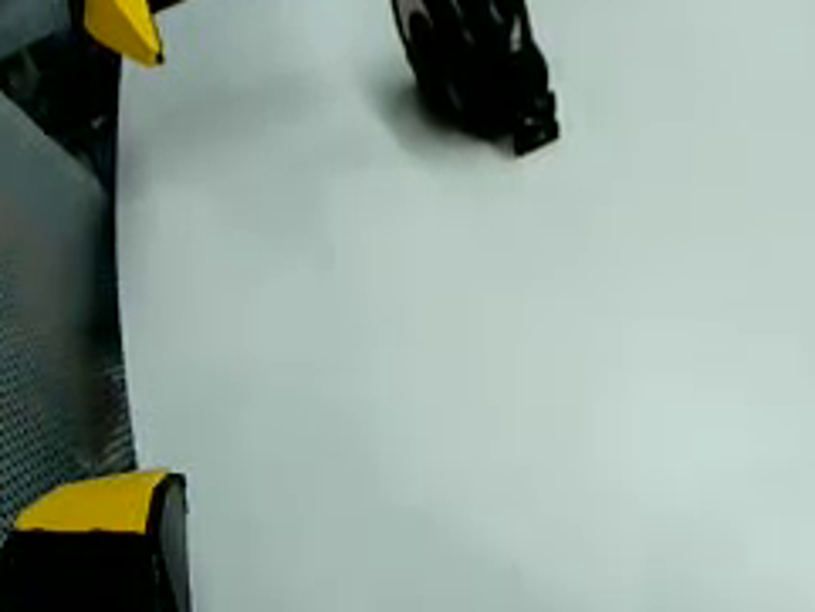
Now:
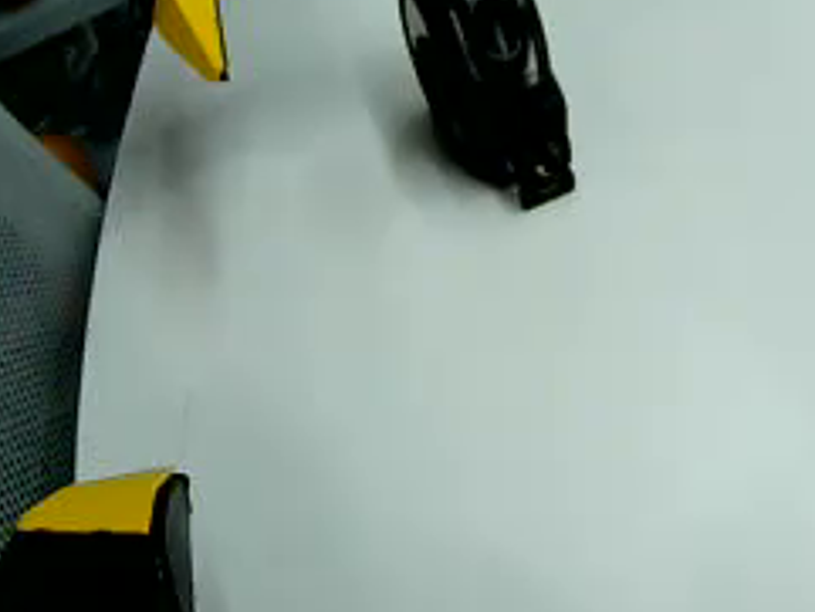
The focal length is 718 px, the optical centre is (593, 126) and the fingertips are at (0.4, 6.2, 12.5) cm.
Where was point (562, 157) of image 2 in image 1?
[548, 109]
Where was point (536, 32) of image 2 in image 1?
[519, 4]
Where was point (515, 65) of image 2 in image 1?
[503, 33]
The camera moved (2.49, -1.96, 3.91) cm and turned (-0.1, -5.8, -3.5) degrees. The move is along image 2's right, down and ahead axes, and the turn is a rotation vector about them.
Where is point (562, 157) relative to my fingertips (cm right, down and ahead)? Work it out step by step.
Match in image 1: (548, 109)
Lens distortion: small
Without the rotation = (548, 109) rotated by (0.1, 5.8, 3.5) degrees = (622, 107)
Shift in x = 622 − 562 = 60 px
Pixels from centre = 622 − 593 = 29 px
Depth = (focal length × move right − pixels from centre × move ahead) ÷ shift = (718 × 2.49 − 29 × 3.91) ÷ 60 = (1787.82 − 113.39) ÷ 60 = 1674.43 ÷ 60 = 27.9 cm
Right of the camera = (x − centre x) × depth ÷ focal length = (562 − 593) × 27.9 ÷ 718 = -1.2 cm
Down from the camera = (y − centre y) × depth ÷ focal length = (157 − 126) × 27.9 ÷ 718 = 1.2 cm
From the fingertips = (right, down, depth) − fingertips = (-1.2, 1.2, 27.9) − (0.4, 6.2, 12.5) = (-1.6, -5.0, 15.4) cm
Is that point where the fingertips would close? no
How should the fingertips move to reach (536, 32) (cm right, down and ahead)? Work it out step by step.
Match in image 1: (519, 4)
Lens distortion: small
Without the rotation = (519, 4) rotated by (0.1, 5.8, 3.5) degrees = (599, 1)
Shift in x = 599 − 536 = 63 px
Pixels from centre = 599 − 593 = 6 px
Depth = (focal length × move right − pixels from centre × move ahead) ÷ shift = (718 × 2.49 − 6 × 3.91) ÷ 63 = (1787.82 − 23.46) ÷ 63 = 1764.36 ÷ 63 = 28.0 cm
Right of the camera = (x − centre x) × depth ÷ focal length = (536 − 593) × 28.0 ÷ 718 = -2.2 cm
Down from the camera = (y − centre y) × depth ÷ focal length = (32 − 126) × 28.0 ÷ 718 = -3.7 cm
From the fingertips = (right, down, depth) − fingertips = (-2.2, -3.7, 28.0) − (0.4, 6.2, 12.5) = (-2.6, -9.9, 15.5) cm
Is that point where the fingertips would close? no
